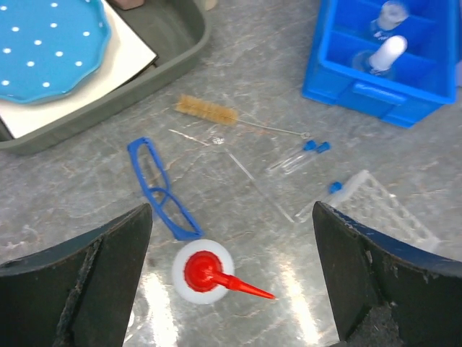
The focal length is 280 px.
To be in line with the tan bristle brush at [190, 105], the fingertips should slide 6.2 cm left.
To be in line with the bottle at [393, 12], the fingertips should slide 23.3 cm right.
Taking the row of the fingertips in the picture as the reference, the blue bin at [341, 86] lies above it.
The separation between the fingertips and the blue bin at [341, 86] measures 33.6 cm.
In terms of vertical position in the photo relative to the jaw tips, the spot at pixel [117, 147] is further up.
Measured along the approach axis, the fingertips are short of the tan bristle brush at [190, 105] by 25.4 cm.
